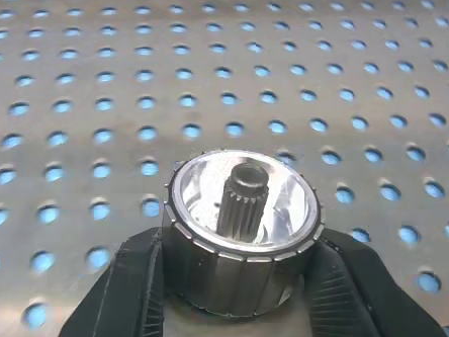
The roller @ [241, 224] appears at a camera distance of 3.3 inches.
Of pixel [33, 109] and pixel [411, 335], the one sitting further away is pixel [33, 109].
The estimated depth of pixel [330, 12] from the camera is 8.1 inches.
Of pixel [61, 272] and pixel [330, 0], the one in front from the camera's view is pixel [61, 272].
Seen from the camera, pixel [289, 325] lies at a depth of 4.0 inches.
Pixel [418, 189] lies at roughly 5.4 inches from the camera.
